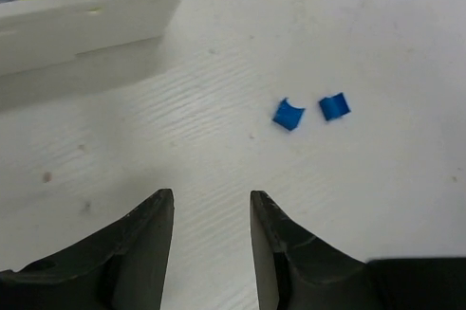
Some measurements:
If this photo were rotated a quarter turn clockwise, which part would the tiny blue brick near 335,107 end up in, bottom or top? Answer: bottom
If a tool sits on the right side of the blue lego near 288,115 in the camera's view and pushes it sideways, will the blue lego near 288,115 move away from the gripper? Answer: no
